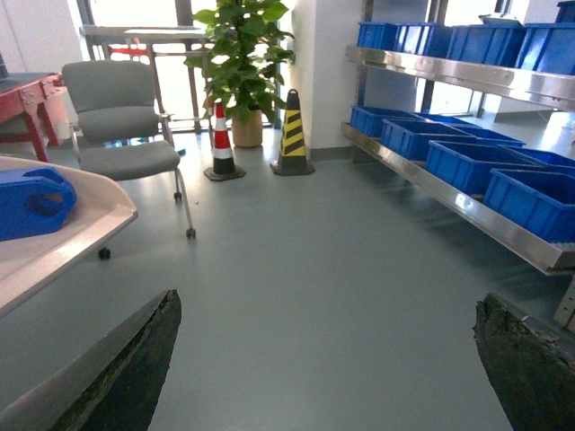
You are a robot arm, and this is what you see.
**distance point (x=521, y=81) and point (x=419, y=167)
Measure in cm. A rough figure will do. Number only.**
76

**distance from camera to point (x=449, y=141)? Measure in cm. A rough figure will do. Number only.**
208

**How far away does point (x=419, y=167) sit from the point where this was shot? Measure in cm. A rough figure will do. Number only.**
206

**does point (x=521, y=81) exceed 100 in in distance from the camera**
No.

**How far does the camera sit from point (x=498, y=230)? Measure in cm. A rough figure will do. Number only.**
155

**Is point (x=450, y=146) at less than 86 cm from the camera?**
No.

